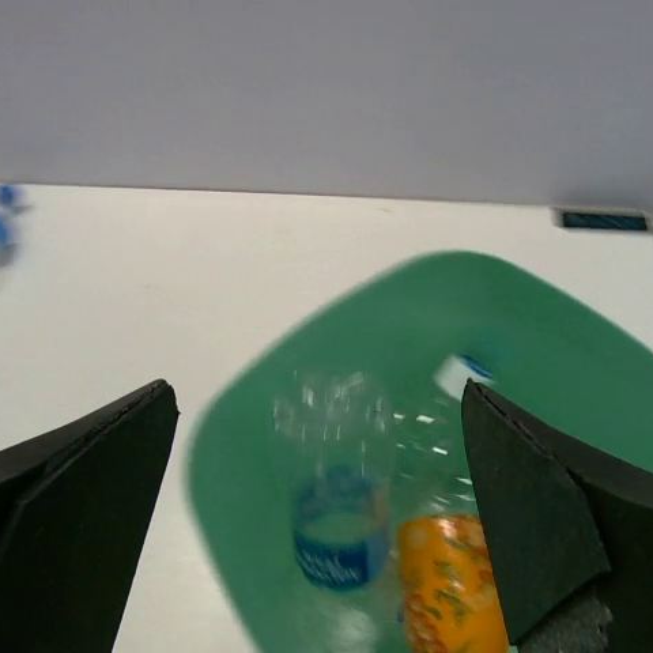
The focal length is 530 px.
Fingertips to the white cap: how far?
18.4 centimetres.
